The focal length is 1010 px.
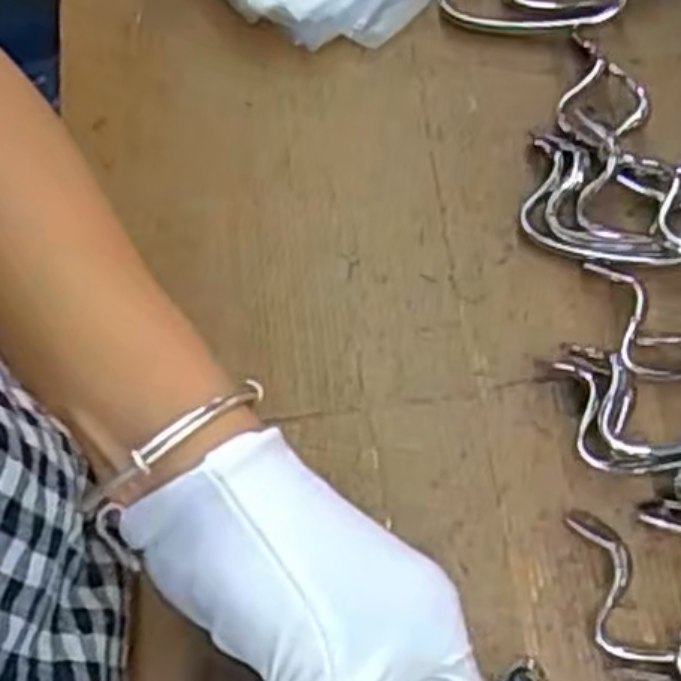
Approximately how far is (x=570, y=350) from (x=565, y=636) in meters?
0.108

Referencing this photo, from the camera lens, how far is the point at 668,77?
460 millimetres

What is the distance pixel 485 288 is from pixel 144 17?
21.3 centimetres

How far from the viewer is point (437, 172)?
0.449m

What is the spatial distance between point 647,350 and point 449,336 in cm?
8.1

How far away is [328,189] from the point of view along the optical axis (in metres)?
0.450

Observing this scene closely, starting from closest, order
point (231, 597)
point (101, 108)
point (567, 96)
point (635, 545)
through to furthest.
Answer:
point (231, 597)
point (635, 545)
point (567, 96)
point (101, 108)

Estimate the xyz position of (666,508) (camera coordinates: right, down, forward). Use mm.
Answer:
(126, 65, 385)

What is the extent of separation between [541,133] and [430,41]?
2.92 inches

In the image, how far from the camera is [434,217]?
441 mm

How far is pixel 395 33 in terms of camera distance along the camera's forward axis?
473mm

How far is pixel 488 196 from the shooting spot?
1.450 feet

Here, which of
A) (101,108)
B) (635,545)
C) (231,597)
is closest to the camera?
(231,597)

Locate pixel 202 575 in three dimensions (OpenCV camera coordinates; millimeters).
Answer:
(-39, 67, 301)

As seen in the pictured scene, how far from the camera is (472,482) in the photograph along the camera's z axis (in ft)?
1.311

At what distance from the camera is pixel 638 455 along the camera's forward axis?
1.235 feet

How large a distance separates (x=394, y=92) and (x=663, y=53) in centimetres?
12.9

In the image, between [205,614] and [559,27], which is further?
[559,27]

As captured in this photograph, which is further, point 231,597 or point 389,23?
point 389,23

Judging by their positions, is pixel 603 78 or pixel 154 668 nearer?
pixel 154 668

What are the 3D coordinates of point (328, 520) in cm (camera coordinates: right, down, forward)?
(-0.3, 5.4, 30.9)

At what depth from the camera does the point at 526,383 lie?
41.1 cm

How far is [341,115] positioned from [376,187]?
0.040 meters
